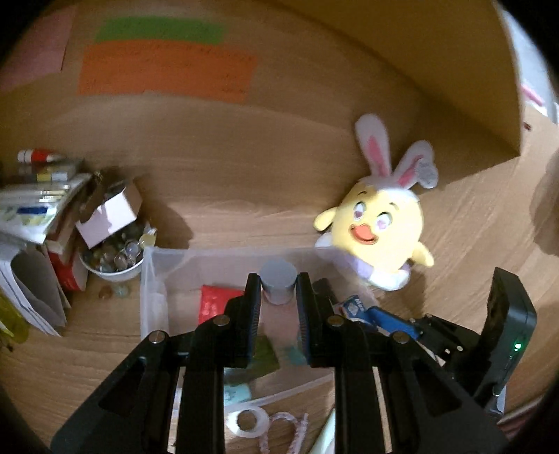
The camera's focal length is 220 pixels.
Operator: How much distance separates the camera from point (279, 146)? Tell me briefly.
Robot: The distance between the lens and point (279, 146) is 28.1 centimeters.
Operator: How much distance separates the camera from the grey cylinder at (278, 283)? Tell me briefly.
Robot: The distance between the lens and the grey cylinder at (278, 283) is 11.3 centimeters.
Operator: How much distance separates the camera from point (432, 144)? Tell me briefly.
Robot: The distance between the lens and point (432, 144) is 29.9 centimeters.
